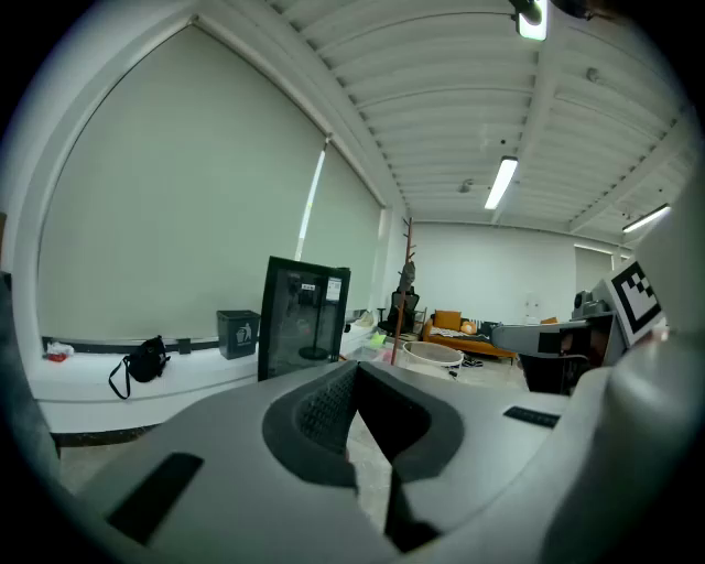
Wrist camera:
What's farther from the viewpoint: point (285, 350) or point (459, 143)? Reply in plain English.
Answer: Point (459, 143) is the more distant one.
Determine the additional camera distance of point (496, 290) over point (350, 357). Reply in plain English.
Answer: That's about 0.8 m.
Give me the direct distance from point (496, 290) to point (285, 350). Reply in plain English.
Answer: Around 3.9 m.
Please report how much more distance separates the camera from point (381, 245) than from point (241, 242). Reply in plain English.
Answer: Roughly 2.0 m.
